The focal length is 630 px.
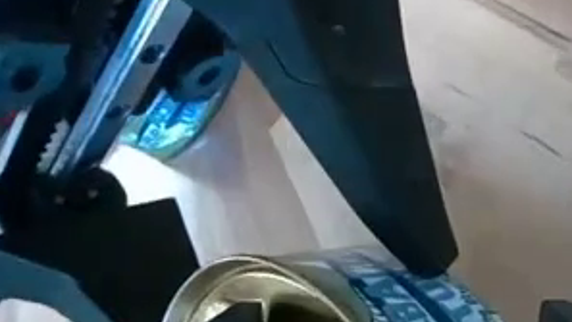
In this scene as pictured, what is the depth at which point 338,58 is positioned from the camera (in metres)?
0.100

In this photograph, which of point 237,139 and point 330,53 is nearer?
point 330,53

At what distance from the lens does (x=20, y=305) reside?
0.364 metres

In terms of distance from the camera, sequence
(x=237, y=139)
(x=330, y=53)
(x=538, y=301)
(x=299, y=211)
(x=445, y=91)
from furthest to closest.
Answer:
(x=237, y=139), (x=299, y=211), (x=445, y=91), (x=538, y=301), (x=330, y=53)

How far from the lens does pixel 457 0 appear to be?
0.609 feet

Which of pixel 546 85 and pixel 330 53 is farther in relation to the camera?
pixel 546 85

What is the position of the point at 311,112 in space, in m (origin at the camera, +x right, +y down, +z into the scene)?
(0.004, -0.007, 0.101)

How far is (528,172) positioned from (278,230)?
0.292ft

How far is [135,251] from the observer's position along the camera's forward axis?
0.161 meters

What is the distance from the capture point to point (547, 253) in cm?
12.3

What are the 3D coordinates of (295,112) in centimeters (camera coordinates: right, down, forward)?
(0.2, -0.8, 10.2)

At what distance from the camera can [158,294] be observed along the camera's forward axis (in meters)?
0.154

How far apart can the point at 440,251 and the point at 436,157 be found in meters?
0.064

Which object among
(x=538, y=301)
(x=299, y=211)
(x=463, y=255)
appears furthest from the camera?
(x=299, y=211)

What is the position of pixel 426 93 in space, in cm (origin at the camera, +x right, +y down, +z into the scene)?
(4.0, -1.9, 17.7)

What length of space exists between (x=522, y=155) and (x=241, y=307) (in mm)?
78

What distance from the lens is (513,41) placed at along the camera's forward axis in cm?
16.0

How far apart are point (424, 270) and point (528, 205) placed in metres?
0.043

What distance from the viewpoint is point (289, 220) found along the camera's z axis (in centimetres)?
20.0

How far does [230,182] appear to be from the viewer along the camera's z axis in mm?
241

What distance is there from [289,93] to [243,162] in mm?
139

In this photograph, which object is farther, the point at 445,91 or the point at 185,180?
the point at 185,180
